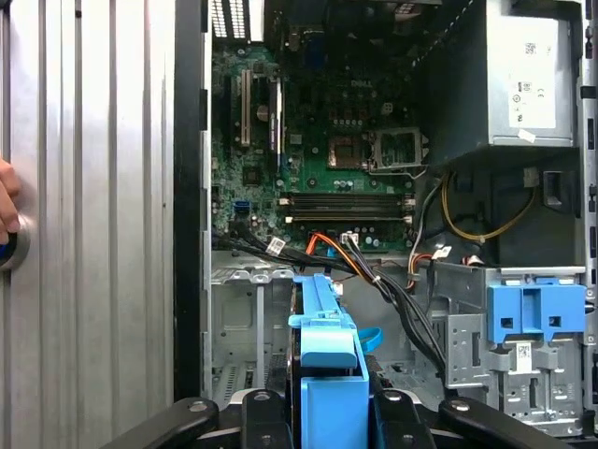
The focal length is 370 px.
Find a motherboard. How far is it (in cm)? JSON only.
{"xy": [319, 149], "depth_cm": 44.2}
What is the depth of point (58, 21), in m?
0.436
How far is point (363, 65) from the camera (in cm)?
44.7
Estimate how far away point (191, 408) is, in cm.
10.5
